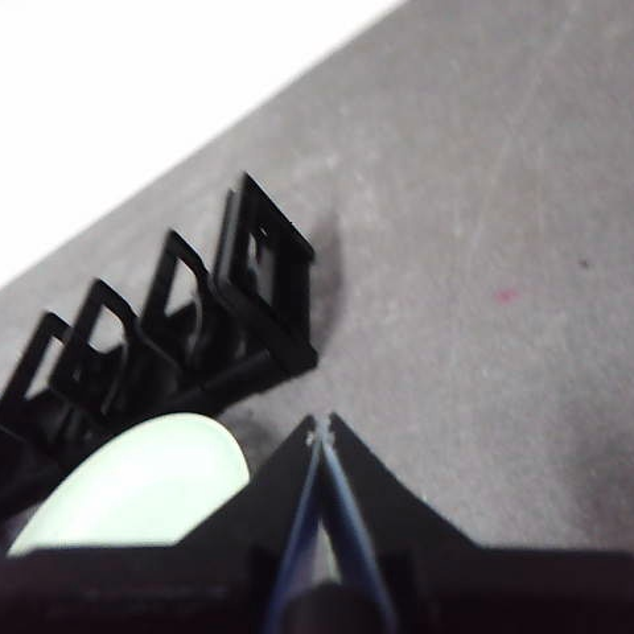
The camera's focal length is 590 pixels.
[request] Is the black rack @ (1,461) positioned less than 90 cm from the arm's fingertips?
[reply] Yes.
